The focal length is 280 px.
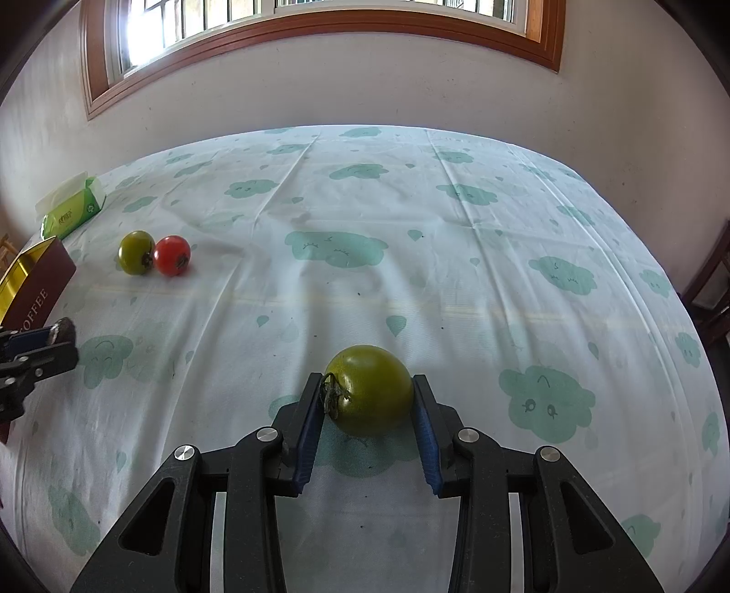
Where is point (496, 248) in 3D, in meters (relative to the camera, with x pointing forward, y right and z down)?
(0.202, 0.103, -0.048)

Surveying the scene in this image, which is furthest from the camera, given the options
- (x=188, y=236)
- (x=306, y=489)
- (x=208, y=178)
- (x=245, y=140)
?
(x=245, y=140)

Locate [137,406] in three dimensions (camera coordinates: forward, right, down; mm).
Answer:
(112, -129, 55)

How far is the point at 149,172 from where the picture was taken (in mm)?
360

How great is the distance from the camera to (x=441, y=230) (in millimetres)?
213

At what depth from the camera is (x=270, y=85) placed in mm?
520

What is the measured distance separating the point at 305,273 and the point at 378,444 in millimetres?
113

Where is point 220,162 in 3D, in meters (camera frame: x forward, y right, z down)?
(0.334, -0.216, -0.217)

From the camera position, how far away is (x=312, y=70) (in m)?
0.50

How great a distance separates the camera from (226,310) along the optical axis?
0.16 m

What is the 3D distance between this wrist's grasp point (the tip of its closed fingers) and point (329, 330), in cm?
3.8

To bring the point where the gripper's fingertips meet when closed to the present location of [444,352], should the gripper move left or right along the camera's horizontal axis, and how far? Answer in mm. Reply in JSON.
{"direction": "right", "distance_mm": 39}

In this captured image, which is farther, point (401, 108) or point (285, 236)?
point (401, 108)

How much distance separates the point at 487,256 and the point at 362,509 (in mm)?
183

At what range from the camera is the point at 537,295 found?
6.69 inches

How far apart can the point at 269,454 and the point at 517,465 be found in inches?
2.84

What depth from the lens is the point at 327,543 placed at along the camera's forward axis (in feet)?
0.27

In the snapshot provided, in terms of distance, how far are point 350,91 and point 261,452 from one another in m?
0.75

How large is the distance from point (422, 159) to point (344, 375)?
0.32 metres

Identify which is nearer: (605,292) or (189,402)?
(189,402)

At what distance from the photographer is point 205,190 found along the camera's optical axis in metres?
0.27

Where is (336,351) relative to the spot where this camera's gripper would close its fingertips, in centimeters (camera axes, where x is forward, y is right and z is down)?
(1.2, -1.6, -1.4)

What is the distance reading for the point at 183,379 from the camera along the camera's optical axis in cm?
12.6

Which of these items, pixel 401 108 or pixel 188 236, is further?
pixel 401 108

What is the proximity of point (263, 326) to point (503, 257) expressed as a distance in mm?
175

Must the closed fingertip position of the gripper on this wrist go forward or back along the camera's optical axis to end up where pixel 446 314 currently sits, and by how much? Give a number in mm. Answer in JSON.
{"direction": "forward", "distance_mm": 29}

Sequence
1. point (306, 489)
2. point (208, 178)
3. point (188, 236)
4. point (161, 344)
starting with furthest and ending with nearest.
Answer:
point (208, 178) → point (188, 236) → point (161, 344) → point (306, 489)
